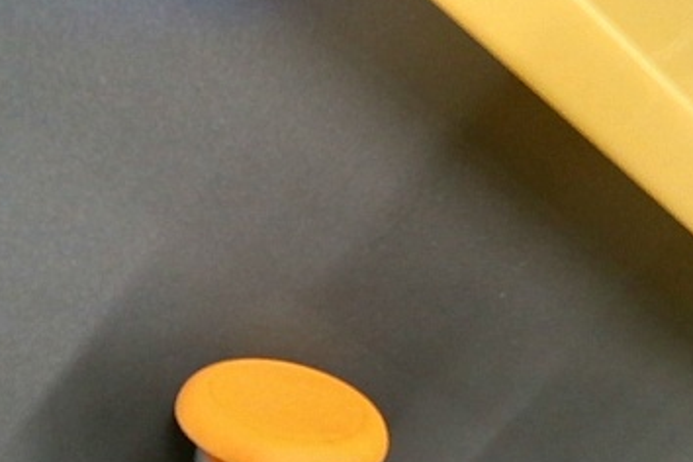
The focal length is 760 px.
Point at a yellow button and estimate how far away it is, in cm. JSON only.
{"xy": [284, 427], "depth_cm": 13.4}
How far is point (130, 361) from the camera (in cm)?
15.0
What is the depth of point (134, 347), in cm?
14.9
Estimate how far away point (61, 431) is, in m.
0.152
